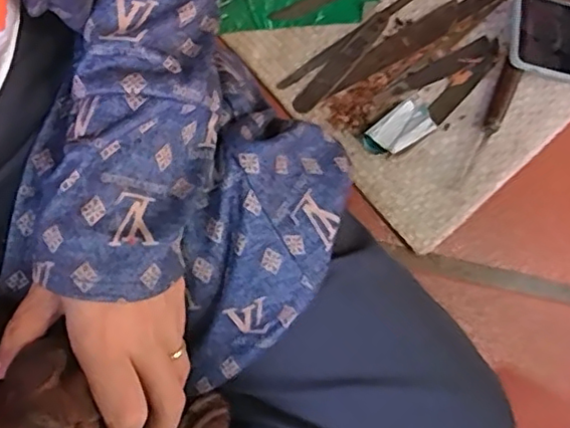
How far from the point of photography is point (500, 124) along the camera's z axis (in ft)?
2.08

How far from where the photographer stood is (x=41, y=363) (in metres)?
0.29

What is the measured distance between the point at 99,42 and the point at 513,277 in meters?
0.48

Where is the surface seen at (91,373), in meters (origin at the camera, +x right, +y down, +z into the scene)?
(-0.091, 0.074, 0.287)

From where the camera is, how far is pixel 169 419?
0.32 metres

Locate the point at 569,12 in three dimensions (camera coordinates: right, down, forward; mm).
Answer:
(277, -204, 655)

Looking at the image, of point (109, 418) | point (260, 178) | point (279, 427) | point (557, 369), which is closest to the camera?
point (109, 418)

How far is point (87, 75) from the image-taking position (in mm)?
293

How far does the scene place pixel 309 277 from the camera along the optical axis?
353 millimetres

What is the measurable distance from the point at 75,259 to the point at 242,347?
120 mm

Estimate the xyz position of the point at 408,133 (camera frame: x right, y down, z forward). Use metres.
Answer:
(0.113, -0.079, 0.611)

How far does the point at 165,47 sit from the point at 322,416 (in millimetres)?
230

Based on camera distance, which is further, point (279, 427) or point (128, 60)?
point (279, 427)

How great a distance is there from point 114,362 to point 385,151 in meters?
0.39

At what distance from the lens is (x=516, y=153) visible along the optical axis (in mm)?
640

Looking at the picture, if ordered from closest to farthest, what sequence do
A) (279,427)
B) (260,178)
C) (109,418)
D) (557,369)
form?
(109,418), (260,178), (279,427), (557,369)

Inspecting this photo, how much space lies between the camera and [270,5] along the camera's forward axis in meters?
0.61

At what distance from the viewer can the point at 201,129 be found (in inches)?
13.08

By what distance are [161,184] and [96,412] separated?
11.3 centimetres

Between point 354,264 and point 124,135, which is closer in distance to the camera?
point 124,135

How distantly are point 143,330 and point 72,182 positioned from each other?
8.1 cm

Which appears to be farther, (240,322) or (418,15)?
(418,15)

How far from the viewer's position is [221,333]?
0.35 metres
